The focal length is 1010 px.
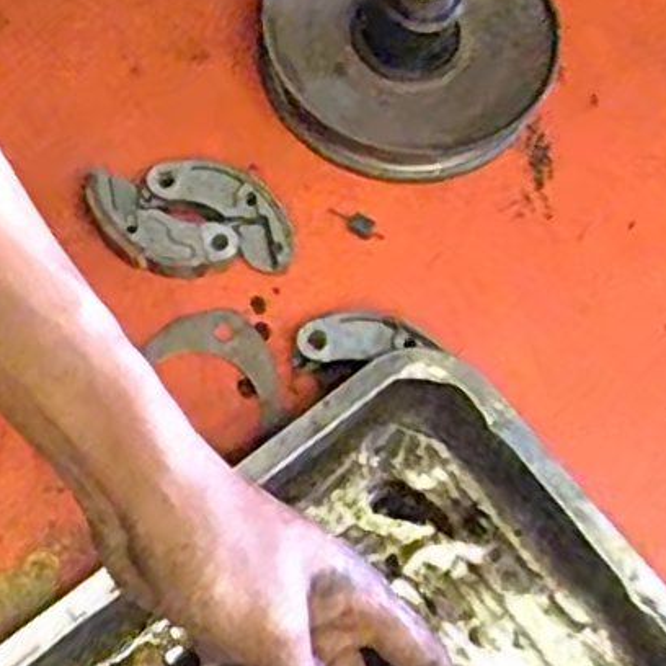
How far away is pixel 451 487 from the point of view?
504 mm

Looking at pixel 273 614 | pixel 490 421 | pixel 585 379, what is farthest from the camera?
pixel 585 379

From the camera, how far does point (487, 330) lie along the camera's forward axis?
54.0 centimetres

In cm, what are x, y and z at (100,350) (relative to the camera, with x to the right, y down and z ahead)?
(-8.3, 0.6, 36.0)

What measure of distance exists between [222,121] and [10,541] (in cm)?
24.1

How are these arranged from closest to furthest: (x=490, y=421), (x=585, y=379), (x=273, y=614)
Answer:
(x=273, y=614), (x=490, y=421), (x=585, y=379)

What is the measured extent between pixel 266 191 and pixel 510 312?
141 mm

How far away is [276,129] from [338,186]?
0.160 feet

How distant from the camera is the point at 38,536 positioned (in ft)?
1.560

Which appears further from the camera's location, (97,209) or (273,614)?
(97,209)

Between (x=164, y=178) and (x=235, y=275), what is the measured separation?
6.3cm

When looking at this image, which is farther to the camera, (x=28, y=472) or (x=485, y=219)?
(x=485, y=219)

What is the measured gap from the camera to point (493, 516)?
0.500 metres

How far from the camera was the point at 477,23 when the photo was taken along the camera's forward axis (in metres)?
0.555

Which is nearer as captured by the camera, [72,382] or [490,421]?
[72,382]

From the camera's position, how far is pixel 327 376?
20.20 inches

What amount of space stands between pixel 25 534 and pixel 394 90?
0.295 metres

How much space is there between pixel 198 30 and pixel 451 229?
0.183 metres

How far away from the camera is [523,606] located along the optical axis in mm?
492

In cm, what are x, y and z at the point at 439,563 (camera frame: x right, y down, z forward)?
(4.7, 10.3, 49.5)

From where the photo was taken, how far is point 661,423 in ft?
1.770

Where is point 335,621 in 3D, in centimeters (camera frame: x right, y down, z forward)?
(-0.1, 9.9, 37.9)

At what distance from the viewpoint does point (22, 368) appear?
14.14 inches
